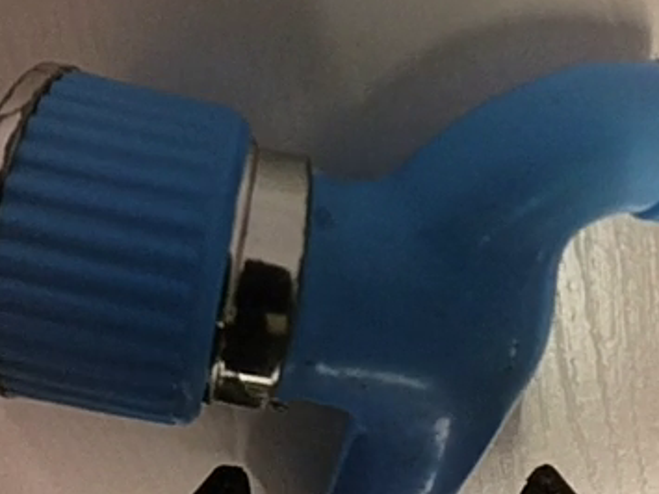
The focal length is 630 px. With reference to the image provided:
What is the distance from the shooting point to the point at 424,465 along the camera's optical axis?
0.249ft

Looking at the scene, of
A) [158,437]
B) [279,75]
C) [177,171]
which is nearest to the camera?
[177,171]

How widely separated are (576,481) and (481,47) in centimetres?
8.2

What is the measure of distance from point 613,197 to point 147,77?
0.062 m

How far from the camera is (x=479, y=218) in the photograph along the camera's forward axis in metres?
0.066

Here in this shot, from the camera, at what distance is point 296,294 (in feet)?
0.204

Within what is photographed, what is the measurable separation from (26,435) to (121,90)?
8.3 cm

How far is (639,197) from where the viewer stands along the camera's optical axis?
0.068 m

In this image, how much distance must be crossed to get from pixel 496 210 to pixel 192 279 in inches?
1.27

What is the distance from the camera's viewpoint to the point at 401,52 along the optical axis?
78 mm

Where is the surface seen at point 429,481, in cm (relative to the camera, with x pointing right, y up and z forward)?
(1.2, -3.0, 7.7)

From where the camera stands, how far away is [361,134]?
0.083 metres

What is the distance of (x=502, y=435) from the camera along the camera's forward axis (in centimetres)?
10.3

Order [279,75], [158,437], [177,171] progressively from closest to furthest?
[177,171]
[279,75]
[158,437]

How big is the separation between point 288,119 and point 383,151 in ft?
0.044

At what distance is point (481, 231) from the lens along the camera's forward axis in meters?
0.066

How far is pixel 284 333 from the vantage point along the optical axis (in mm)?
62

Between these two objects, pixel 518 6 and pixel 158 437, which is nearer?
pixel 518 6

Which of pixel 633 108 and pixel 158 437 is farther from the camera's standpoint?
pixel 158 437

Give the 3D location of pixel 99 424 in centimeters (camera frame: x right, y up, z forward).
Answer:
(-4.2, -3.3, 10.9)

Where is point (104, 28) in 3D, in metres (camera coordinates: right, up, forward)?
(-0.031, 0.029, 0.079)

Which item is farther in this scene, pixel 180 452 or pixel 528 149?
pixel 180 452

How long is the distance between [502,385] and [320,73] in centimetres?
4.5
